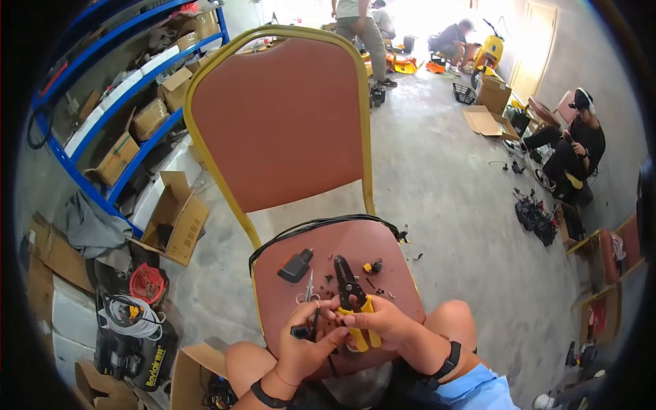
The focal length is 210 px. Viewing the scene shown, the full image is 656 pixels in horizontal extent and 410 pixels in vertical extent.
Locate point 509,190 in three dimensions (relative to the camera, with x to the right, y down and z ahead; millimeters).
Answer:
(1239, -127, 1082)

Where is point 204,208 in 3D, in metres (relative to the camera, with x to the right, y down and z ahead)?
(-0.786, 0.000, 1.106)

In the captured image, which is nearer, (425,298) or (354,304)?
(354,304)

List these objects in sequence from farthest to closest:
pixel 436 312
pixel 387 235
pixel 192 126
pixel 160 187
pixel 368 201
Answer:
pixel 160 187 > pixel 368 201 > pixel 387 235 > pixel 436 312 > pixel 192 126

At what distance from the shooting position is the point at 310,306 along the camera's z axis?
0.856ft

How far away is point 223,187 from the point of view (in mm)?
460

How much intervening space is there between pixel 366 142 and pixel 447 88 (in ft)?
7.87

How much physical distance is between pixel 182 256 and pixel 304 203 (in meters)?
0.79

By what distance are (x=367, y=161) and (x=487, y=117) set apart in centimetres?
186.8

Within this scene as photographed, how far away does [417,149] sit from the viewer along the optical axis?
1292 mm

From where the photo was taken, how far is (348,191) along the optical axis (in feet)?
4.04

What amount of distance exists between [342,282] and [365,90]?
390 mm

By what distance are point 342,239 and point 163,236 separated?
4.294ft

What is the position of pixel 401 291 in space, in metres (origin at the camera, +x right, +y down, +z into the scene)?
(0.161, 0.197, 0.451)

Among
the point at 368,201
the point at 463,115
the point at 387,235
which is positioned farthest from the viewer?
the point at 463,115

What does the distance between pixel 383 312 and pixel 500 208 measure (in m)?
1.23

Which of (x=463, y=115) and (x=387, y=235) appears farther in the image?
(x=463, y=115)

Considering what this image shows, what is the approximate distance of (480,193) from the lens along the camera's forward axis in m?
1.09

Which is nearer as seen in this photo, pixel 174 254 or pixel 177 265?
pixel 174 254

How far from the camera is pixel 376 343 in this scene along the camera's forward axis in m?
0.28

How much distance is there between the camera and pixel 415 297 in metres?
0.45

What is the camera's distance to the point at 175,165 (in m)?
1.13

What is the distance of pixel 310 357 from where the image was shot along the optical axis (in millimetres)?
239
